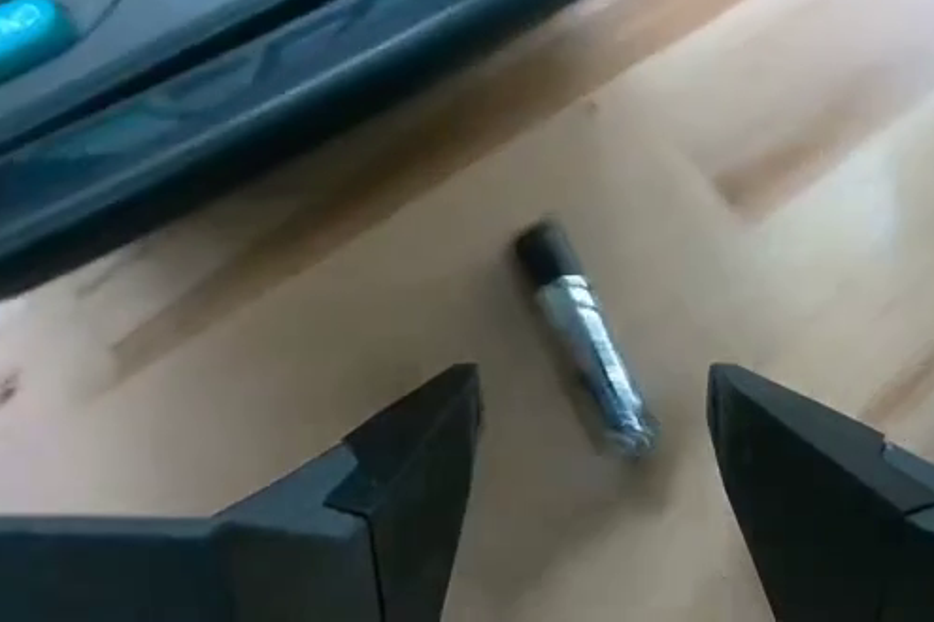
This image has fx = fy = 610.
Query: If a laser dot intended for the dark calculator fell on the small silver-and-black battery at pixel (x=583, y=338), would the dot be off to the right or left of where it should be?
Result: Right.
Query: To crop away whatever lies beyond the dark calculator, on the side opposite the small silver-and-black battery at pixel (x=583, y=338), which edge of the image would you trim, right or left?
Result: Left.
